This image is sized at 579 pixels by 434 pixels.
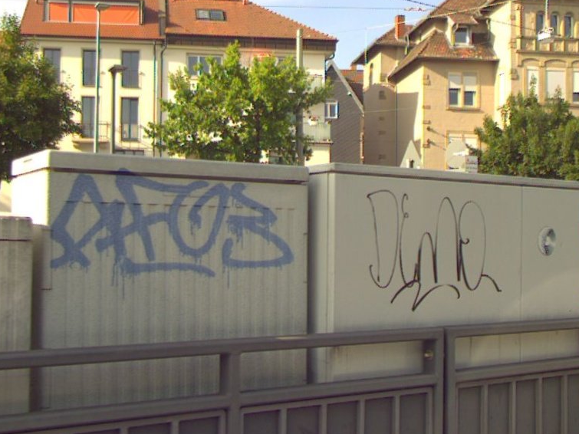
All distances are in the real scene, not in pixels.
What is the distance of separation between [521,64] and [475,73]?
2809 millimetres

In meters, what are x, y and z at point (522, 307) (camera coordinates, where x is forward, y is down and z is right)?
(2.56, 0.29, 0.76)

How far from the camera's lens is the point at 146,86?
4313 centimetres

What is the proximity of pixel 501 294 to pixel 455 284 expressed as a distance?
21 centimetres

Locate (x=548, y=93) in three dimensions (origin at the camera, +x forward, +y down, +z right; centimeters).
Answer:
(3700, -566, 1224)

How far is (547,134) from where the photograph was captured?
1413 inches

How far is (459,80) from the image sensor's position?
4684 cm

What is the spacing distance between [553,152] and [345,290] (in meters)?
35.7

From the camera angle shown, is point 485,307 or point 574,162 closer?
point 485,307

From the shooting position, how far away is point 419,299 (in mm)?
2309

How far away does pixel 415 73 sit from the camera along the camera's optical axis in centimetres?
4681

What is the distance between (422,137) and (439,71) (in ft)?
13.2

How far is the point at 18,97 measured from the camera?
1177 inches

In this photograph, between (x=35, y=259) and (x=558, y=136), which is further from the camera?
(x=558, y=136)

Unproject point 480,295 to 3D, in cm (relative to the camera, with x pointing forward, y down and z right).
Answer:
(245, 24, 60)

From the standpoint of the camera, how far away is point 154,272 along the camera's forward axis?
5.94ft

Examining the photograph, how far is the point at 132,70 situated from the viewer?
51.7 meters

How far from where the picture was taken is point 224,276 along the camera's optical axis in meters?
1.98

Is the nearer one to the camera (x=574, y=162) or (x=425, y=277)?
(x=425, y=277)

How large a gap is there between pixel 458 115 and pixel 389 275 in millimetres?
45970

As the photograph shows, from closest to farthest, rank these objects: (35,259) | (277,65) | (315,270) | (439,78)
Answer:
(35,259) → (315,270) → (277,65) → (439,78)

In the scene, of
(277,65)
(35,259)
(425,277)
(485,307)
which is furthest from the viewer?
(277,65)

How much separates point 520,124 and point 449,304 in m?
37.5
